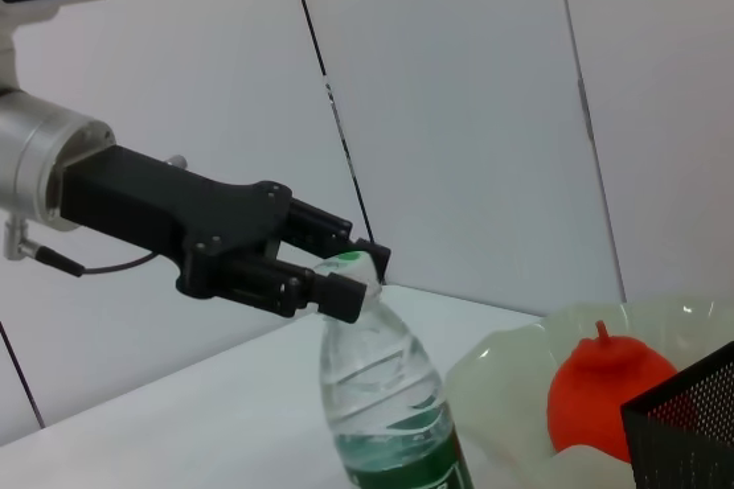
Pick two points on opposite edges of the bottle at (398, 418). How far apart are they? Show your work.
Real span ≈ 5.8 cm
Opposite edges: (334, 438), (448, 403)
Span in the image = √((448 − 334)² + (438 − 403)²) = 119 px
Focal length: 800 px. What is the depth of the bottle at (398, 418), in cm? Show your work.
Distance from the camera = focal length × real span / span in the image = 800 × 5.8 / 119 = 39.0 cm
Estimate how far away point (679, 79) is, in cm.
52.8
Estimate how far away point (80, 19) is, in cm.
78.5
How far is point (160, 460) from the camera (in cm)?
65.4
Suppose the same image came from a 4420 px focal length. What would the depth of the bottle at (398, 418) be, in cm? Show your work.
Distance from the camera = focal length × real span / span in the image = 4420 × 5.8 / 119 = 215.4 cm
